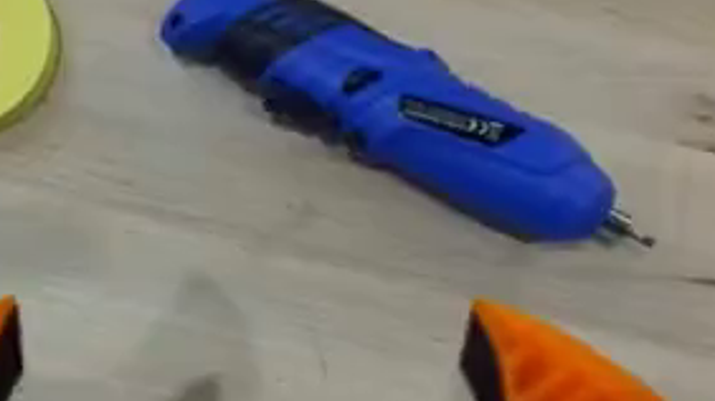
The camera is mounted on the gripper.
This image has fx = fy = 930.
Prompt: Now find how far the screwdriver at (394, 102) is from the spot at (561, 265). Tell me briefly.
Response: Close to 10.8 centimeters.

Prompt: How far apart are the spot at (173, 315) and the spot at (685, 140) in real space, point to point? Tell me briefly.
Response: 24.6 centimeters or so.

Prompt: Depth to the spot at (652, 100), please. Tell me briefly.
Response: 45.6 centimeters or so.

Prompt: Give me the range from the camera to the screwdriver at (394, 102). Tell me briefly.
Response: About 39.8 centimeters.

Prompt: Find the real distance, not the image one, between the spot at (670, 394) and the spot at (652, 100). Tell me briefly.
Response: Best guess: 13.4 centimeters.

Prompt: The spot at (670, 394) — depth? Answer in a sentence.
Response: The camera is 42.5 centimeters from the spot at (670, 394).

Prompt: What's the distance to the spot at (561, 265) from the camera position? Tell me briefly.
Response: Estimated at 43.2 centimeters.

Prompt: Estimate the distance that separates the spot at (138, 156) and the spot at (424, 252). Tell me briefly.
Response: Close to 13.8 centimeters.

